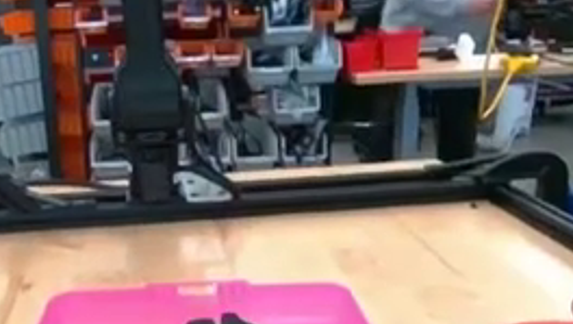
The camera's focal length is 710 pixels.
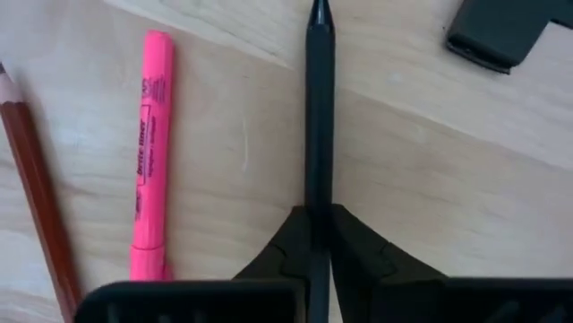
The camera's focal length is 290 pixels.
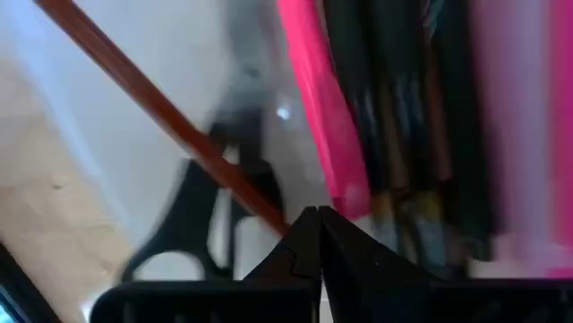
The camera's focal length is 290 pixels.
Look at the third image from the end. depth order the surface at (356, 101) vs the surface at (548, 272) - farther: the surface at (356, 101)
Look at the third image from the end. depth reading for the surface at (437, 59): 2.5 m
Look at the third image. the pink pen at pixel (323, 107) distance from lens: 0.1 m
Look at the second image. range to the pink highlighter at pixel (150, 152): 0.1 m
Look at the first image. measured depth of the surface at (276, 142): 2.3 m
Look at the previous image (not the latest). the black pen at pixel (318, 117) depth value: 0.1 m
